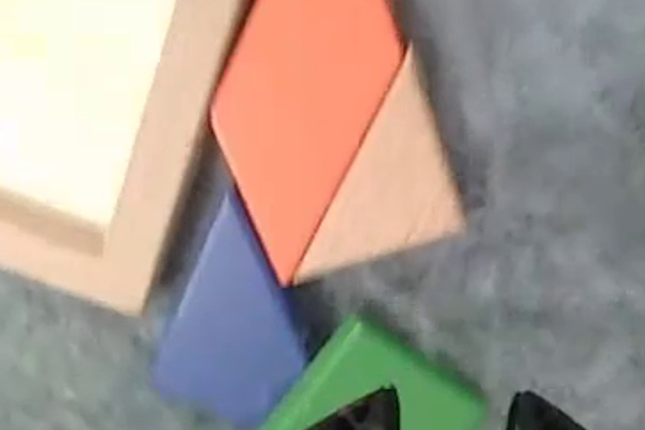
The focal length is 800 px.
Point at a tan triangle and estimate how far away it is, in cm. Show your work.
Location: (395, 199)
Edge pixels: (354, 161), (463, 217)
Apparent size = √((463 − 354)² + (217 − 161)²) = 123 px
Real size ≈ 2.2 cm
Depth = focal length × real size / apparent size = 800 × 2.2 / 123 = 14.3 cm
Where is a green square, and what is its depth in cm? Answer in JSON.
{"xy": [418, 382], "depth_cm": 15.8}
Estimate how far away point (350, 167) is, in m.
0.142
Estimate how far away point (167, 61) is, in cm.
13.4
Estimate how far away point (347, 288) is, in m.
0.160
